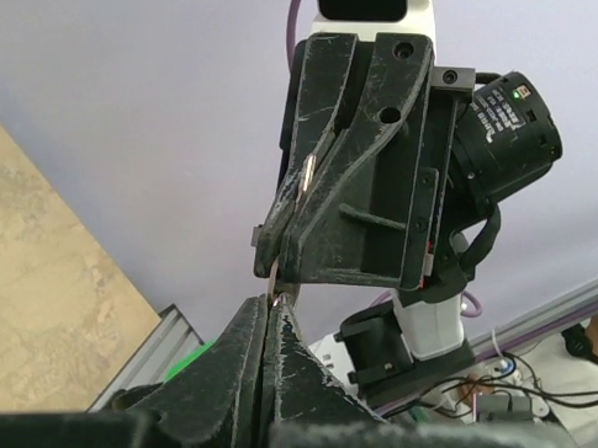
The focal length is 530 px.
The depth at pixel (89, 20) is 75.6 centimetres.
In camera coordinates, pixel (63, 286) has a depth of 72.7 centimetres.
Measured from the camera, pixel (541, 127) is 28.1 centimetres away.
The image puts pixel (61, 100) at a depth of 80.1 centimetres.
